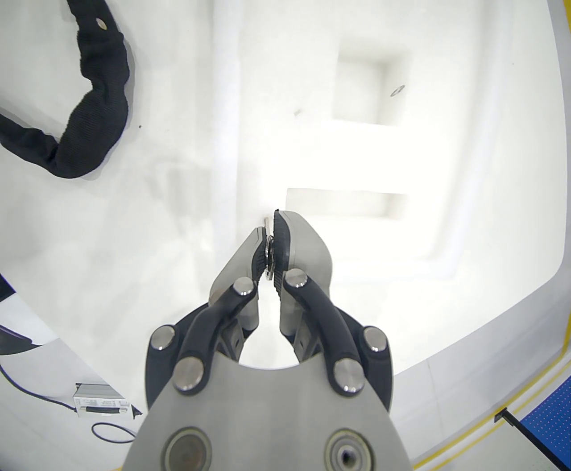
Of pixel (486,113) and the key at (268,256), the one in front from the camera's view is the key at (268,256).
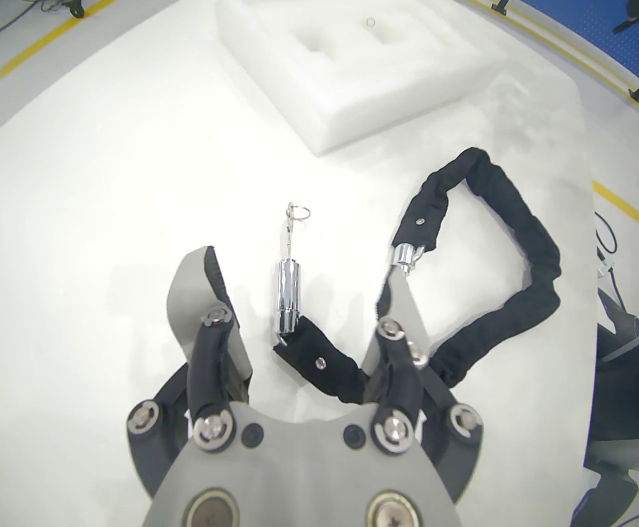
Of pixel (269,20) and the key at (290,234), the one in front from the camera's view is the key at (290,234).
